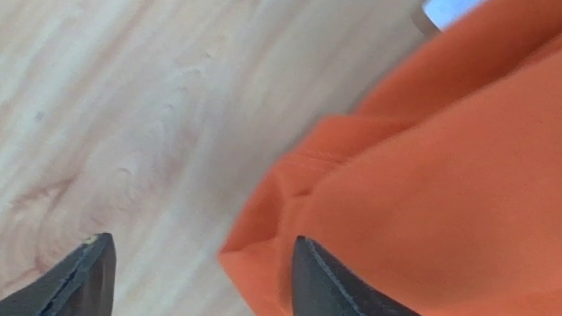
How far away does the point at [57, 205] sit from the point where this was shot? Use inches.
9.8
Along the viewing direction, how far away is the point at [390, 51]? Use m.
0.222
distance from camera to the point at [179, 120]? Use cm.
23.7
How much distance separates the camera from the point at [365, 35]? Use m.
0.223
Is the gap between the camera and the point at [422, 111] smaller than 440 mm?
yep
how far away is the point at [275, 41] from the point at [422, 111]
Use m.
0.061
